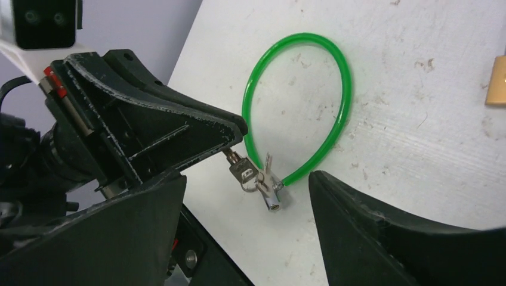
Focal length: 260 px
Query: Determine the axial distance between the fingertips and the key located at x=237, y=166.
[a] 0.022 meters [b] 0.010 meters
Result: a
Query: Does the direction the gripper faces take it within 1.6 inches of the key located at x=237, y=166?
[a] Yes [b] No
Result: a
